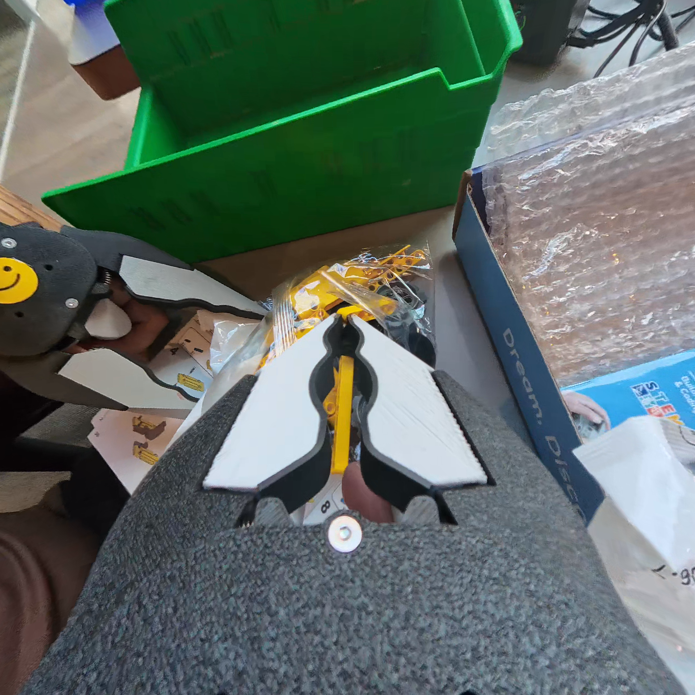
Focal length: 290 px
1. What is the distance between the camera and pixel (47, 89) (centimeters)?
Somewhere near 209 cm.
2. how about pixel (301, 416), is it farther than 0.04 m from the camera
yes
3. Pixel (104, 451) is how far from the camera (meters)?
Its depth is about 0.23 m.
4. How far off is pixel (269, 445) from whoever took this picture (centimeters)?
Somewhere near 7 cm.
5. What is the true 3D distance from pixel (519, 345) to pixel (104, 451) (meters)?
Around 0.31 m.
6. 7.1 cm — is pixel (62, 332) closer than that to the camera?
no
